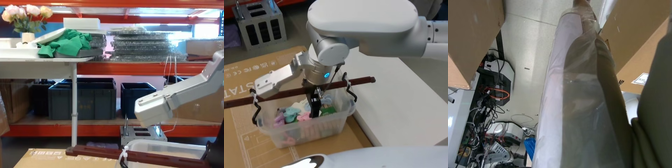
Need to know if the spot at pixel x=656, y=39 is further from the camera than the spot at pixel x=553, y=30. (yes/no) No
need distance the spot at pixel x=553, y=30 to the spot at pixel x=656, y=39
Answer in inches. ~25.1 inches
